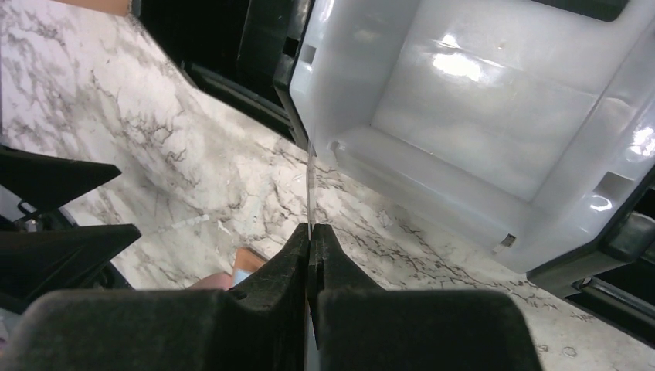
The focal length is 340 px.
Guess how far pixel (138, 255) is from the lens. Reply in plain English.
It's about 39.0 centimeters away.
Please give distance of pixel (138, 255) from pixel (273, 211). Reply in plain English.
It comes to 22.6 centimeters.
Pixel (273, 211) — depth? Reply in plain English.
The depth is 26.7 centimeters.
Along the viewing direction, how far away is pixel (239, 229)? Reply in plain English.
Approximately 29.2 centimeters.
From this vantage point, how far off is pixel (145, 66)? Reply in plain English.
Its depth is about 31.7 centimeters.
